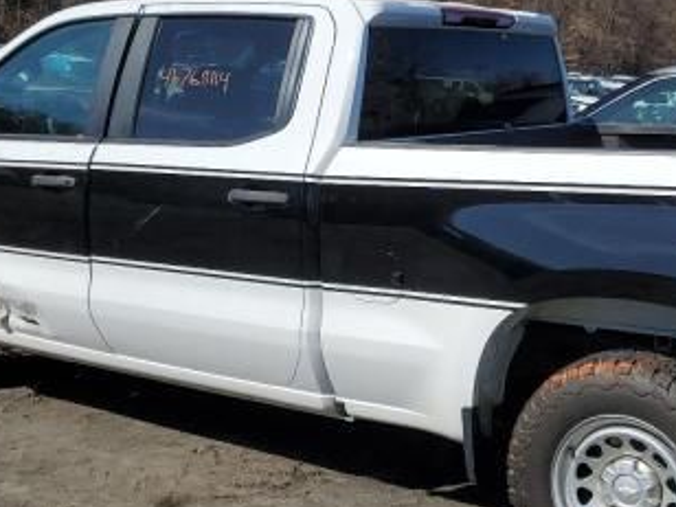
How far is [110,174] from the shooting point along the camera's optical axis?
4.76m

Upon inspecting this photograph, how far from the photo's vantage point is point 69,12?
5.14 metres

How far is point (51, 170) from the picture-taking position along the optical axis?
4.99 m

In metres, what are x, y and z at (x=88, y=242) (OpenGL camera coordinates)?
(-1.01, 0.04, -4.88)

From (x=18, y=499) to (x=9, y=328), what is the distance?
98 cm

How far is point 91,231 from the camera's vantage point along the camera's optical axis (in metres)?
4.87

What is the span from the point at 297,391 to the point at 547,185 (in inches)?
52.3

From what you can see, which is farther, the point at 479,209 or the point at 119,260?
the point at 119,260

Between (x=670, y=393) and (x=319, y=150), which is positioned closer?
(x=670, y=393)

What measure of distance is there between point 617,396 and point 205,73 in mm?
2131

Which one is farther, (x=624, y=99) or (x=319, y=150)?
(x=624, y=99)

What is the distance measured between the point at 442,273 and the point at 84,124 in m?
1.91

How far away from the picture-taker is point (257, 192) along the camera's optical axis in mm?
4250

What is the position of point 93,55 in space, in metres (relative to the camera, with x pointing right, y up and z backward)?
(-1.02, 0.83, -5.03)

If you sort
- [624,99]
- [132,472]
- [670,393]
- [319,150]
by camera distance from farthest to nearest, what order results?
[624,99], [132,472], [319,150], [670,393]

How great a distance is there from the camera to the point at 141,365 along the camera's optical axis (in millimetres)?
4856

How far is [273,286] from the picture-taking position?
4.27 metres

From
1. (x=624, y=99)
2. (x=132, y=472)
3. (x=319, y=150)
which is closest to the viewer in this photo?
(x=319, y=150)

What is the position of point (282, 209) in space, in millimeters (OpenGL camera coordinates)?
(-196, 156, -4193)

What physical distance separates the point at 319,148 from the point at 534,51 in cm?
162

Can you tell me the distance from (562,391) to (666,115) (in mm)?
4633

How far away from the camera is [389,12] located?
4405 millimetres

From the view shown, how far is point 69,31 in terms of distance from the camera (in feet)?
17.0
